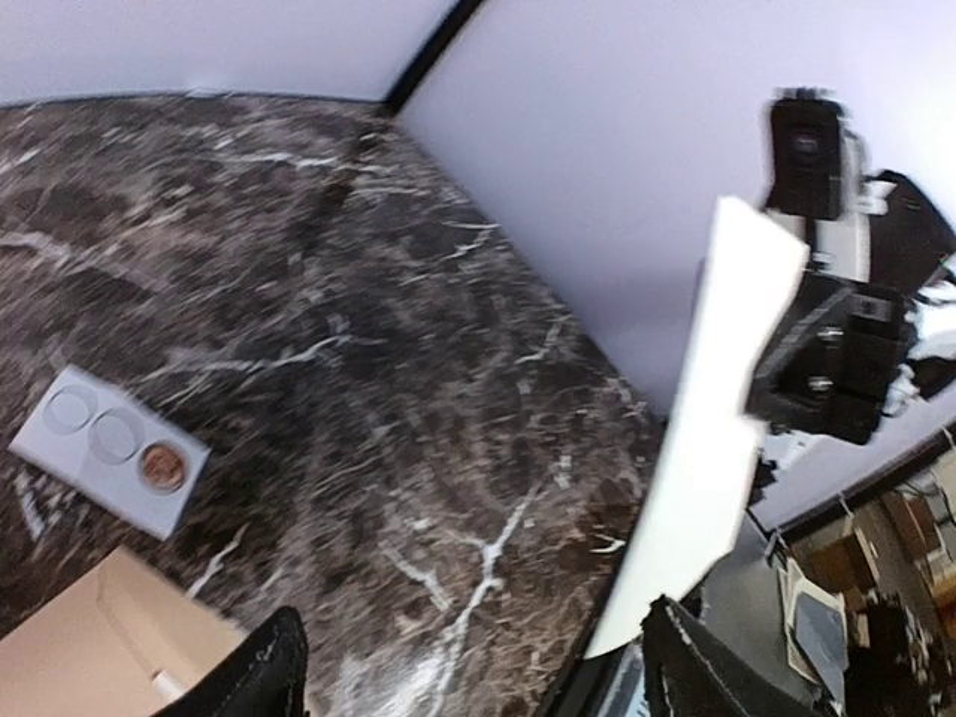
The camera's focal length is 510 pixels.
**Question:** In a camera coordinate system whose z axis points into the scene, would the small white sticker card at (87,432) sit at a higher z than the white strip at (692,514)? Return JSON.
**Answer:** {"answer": "yes"}

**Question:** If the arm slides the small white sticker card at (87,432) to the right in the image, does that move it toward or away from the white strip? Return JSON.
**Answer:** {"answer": "toward"}

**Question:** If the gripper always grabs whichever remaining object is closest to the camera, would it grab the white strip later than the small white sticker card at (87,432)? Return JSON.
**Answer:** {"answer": "no"}

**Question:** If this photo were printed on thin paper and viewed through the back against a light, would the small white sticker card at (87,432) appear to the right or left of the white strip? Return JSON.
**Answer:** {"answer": "right"}

